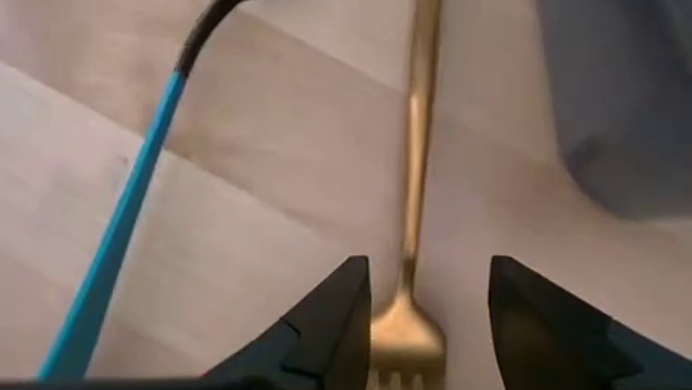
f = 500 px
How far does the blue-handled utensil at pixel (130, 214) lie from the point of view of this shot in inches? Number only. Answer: 5.5
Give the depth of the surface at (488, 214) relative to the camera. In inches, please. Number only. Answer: 5.5
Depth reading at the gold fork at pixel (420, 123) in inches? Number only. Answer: 5.7
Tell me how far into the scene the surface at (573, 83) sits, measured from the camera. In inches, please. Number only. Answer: 5.7
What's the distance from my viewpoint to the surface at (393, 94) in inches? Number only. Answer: 5.8
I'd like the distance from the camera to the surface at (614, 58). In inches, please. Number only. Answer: 5.5
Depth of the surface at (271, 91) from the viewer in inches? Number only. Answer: 5.9
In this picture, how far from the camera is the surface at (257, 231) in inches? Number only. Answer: 5.6
